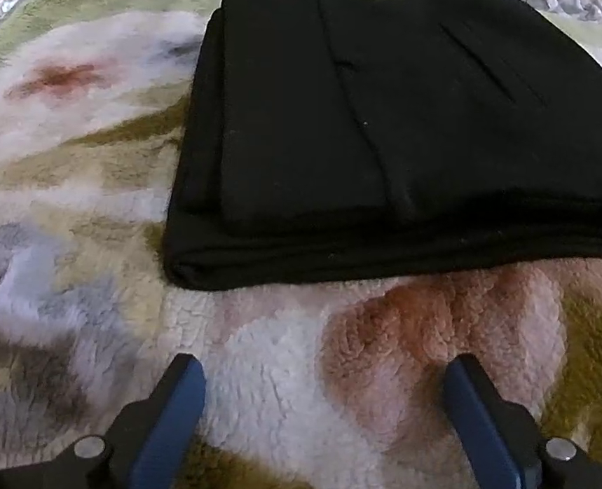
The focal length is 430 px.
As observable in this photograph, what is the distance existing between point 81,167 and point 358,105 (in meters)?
0.116

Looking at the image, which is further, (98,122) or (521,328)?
(98,122)

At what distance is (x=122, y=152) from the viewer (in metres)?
0.172

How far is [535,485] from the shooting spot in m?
0.061

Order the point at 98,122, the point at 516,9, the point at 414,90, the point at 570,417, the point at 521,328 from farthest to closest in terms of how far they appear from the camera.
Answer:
the point at 516,9 > the point at 98,122 > the point at 414,90 > the point at 521,328 > the point at 570,417

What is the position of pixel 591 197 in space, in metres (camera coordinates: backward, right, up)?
(-0.118, 0.096, 0.016)

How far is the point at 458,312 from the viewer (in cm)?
12.7

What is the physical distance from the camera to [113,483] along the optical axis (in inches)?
2.57

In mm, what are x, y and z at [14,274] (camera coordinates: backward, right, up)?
(-128, -102, -11)

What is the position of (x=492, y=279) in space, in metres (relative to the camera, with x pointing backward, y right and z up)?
(-0.132, 0.063, -0.012)

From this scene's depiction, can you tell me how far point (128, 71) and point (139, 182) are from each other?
9.9 centimetres

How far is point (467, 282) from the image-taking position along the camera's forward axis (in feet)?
0.438

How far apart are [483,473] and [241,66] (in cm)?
17.1

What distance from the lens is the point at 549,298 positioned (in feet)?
0.400

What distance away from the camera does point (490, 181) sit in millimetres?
120

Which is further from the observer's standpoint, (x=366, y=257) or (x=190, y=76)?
(x=190, y=76)

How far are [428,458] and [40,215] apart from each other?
0.157 meters

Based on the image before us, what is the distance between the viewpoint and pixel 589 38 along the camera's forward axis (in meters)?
0.293

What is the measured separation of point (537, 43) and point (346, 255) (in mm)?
162

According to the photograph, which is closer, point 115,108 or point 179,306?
point 179,306

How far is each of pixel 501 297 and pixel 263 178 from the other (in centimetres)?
8.5

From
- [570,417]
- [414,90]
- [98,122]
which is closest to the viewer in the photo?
[570,417]

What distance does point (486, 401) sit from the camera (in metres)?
0.084
